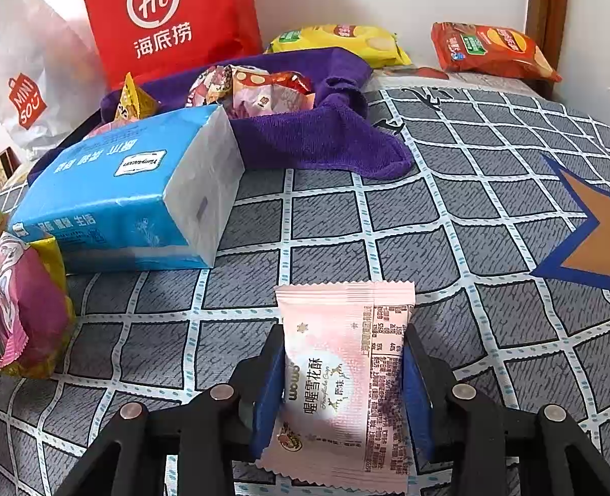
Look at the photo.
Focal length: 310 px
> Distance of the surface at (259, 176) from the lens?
7.9 inches.
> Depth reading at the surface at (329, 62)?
11.8 inches.
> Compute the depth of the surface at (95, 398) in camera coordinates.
4.4 inches.
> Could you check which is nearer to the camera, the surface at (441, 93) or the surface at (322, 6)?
The surface at (441, 93).
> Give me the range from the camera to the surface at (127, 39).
12.3 inches.
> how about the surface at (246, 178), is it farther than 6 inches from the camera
Yep.
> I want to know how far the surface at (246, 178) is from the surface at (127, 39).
13.6 inches.
